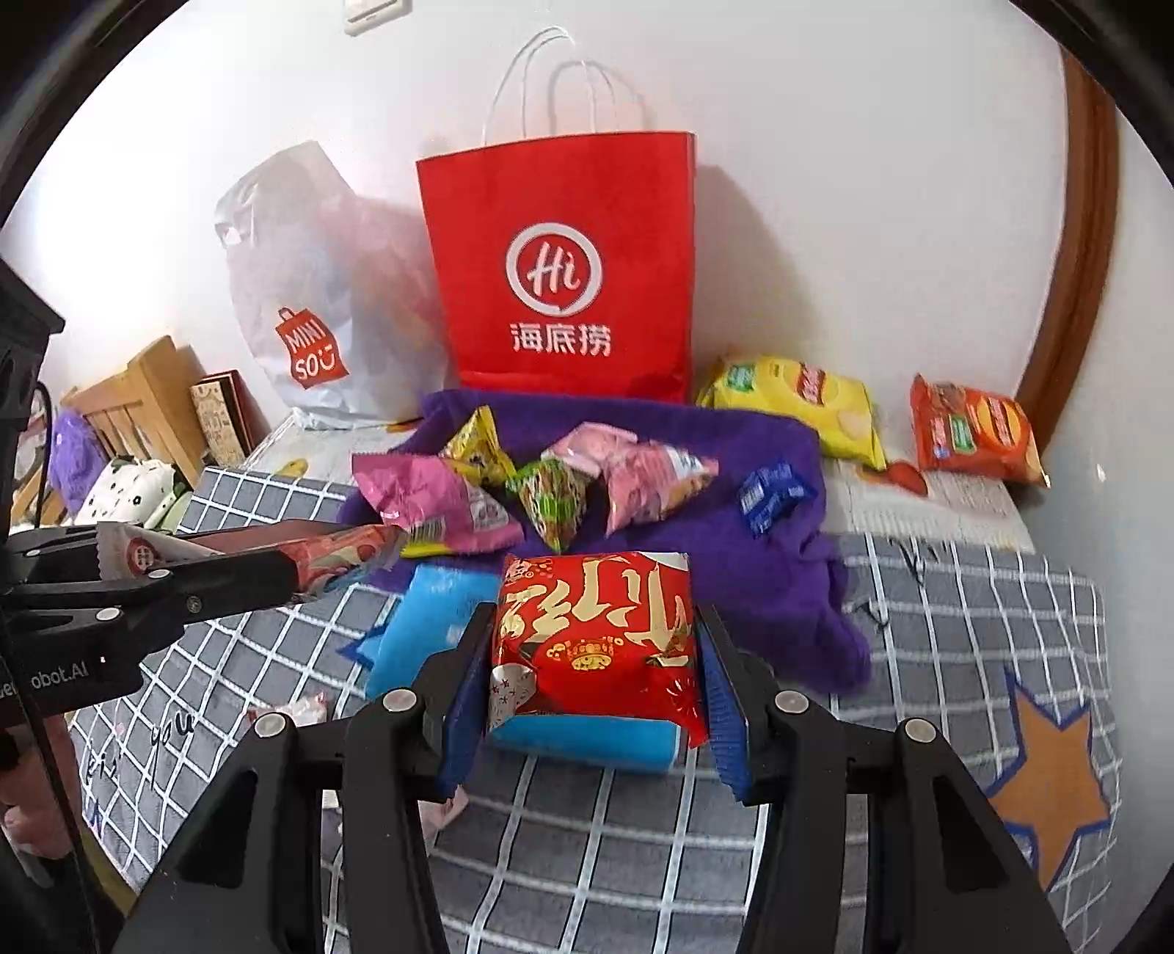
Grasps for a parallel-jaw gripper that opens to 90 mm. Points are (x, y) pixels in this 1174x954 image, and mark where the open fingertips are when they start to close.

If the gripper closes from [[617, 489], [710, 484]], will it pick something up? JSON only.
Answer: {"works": false, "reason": "finger_hits_object"}

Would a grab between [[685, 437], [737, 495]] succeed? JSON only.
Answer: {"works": false, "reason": "slips"}

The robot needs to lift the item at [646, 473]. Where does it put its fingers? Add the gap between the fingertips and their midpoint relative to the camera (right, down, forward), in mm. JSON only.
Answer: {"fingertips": [[598, 509], [718, 486]], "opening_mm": 90, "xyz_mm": [46, -1, 318]}

